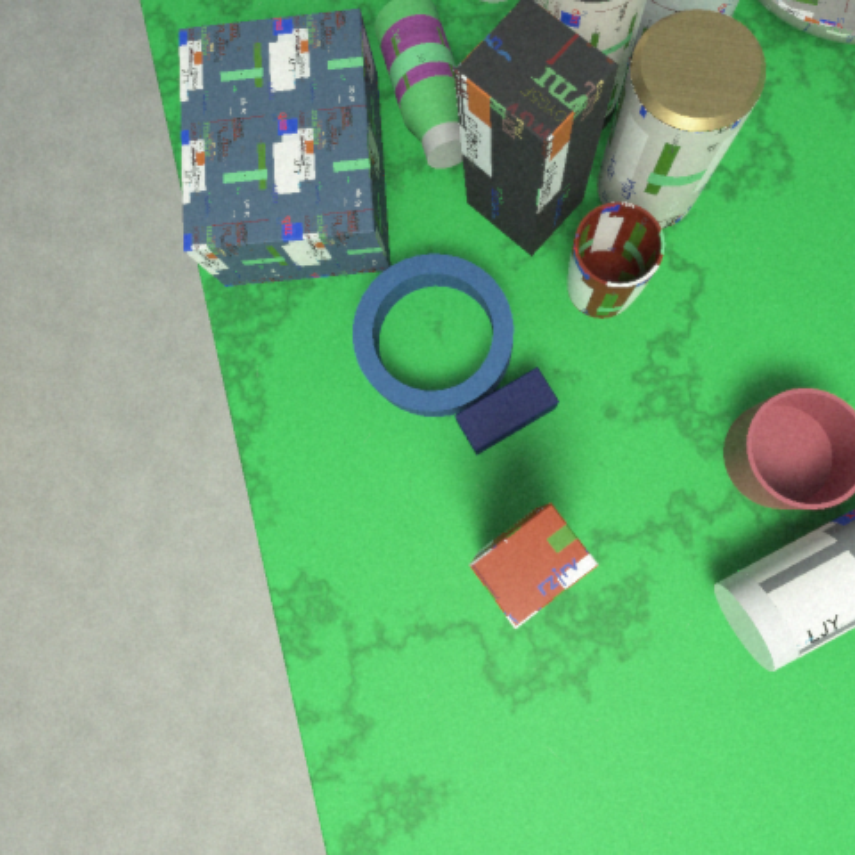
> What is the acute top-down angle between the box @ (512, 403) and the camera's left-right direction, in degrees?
30
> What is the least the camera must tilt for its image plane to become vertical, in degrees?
80
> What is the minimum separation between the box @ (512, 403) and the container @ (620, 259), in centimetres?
5
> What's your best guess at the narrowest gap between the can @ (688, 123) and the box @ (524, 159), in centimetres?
1
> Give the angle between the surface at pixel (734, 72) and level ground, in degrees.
0
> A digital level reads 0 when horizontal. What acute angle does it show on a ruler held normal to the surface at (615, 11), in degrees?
0
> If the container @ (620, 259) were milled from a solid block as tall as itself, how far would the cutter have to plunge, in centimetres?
6
